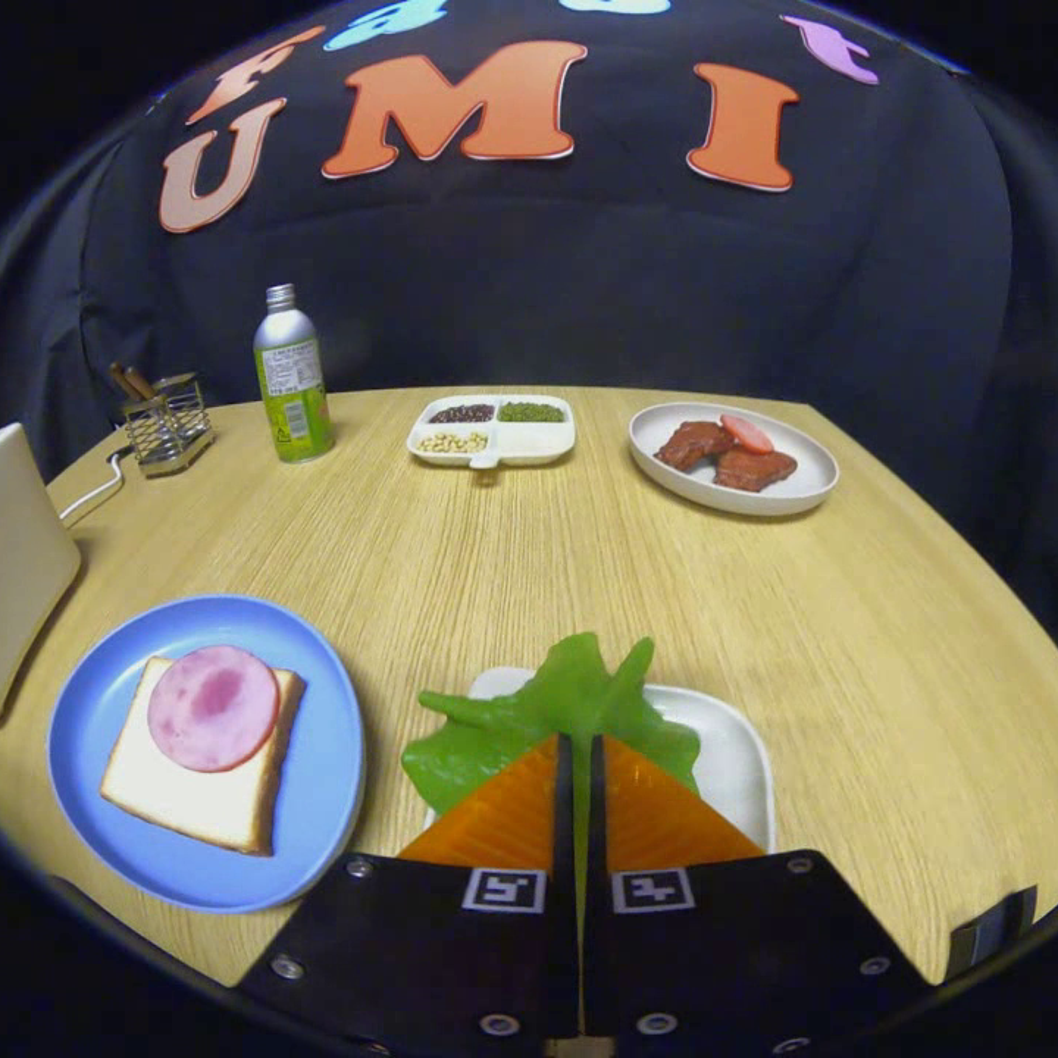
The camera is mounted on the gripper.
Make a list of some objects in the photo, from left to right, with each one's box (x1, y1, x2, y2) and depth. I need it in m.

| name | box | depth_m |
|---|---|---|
| pink ham slice | [148, 645, 279, 773] | 0.164 |
| green silver bottle | [253, 284, 334, 463] | 0.345 |
| white divided tray | [407, 394, 576, 469] | 0.445 |
| brown meat piece | [655, 420, 735, 472] | 0.435 |
| brown meat piece | [714, 447, 798, 492] | 0.420 |

